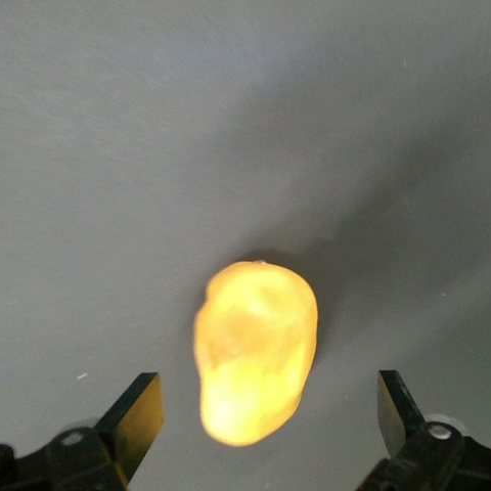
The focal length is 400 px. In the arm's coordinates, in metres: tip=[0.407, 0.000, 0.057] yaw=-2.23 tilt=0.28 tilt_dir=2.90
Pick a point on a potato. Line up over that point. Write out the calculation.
Potato: pixel (258, 351)
Going straight down, the gripper lands at: (268, 373)
Error right in the picture ~ -0.004 m
Error up in the picture ~ 0.011 m
Picture right, in the arm's axes = (cos(yaw), sin(yaw)) = (cos(-2.23), sin(-2.23)) = (-0.612, -0.790)
Picture up, in the arm's axes = (-sin(yaw), cos(yaw)) = (0.790, -0.612)
Move = error right * picture right + error up * picture up = -0.004 * (-0.612, -0.790) + 0.011 * (0.790, -0.612) = (0.011, -0.004) m
Goal = tip + move = (0.407, 0.000) + (0.011, -0.004) = (0.418, -0.004) m
Distance to move = sqrt(0.011**2 + (-0.004)**2) = 0.012 m
Lined up already (within 0.02 m)? 0.012 < 0.02, so yes
